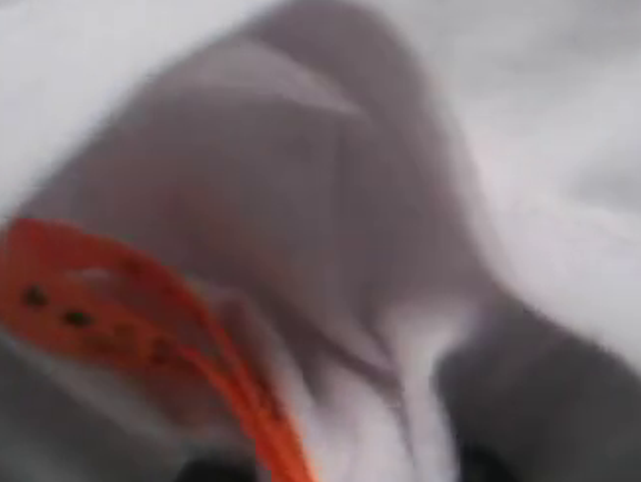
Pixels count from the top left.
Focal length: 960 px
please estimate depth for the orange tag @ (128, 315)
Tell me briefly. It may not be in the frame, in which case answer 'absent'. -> Estimated at 11.4 centimeters.
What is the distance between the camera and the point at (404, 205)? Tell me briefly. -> 11.4 centimeters from the camera.
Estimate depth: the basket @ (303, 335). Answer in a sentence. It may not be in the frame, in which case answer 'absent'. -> absent
